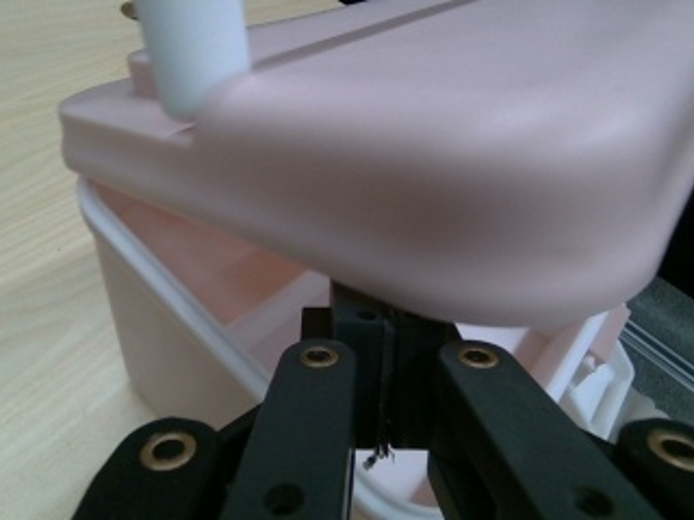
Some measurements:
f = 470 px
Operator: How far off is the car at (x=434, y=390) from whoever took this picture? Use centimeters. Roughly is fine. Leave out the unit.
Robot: Not found.
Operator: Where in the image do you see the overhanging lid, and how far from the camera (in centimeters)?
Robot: (x=478, y=163), 7 centimetres
